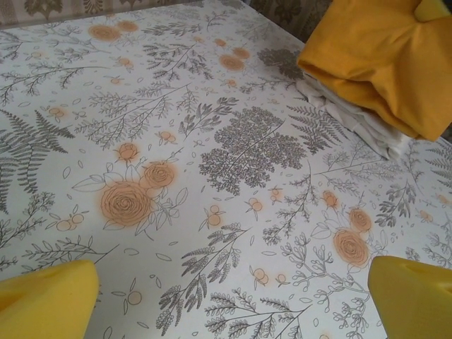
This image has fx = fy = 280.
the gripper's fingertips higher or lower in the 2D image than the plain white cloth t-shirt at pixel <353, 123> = lower
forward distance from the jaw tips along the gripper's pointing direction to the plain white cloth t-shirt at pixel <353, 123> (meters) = 0.314
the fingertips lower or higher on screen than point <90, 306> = higher
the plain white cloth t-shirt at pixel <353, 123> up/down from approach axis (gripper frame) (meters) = down by 0.040
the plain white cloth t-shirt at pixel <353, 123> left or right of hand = right
